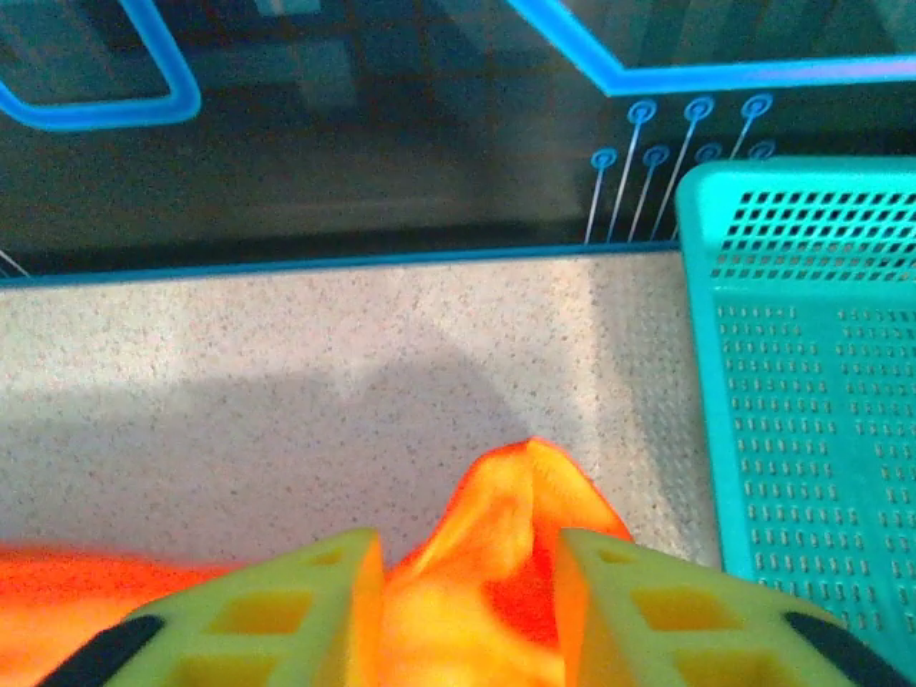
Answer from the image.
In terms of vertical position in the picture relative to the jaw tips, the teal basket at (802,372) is further up.
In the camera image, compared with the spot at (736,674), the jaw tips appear higher.
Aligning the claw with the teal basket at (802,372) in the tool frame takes 24.5cm to the right and 12.1cm down.
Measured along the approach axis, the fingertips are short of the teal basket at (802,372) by 28.7cm.
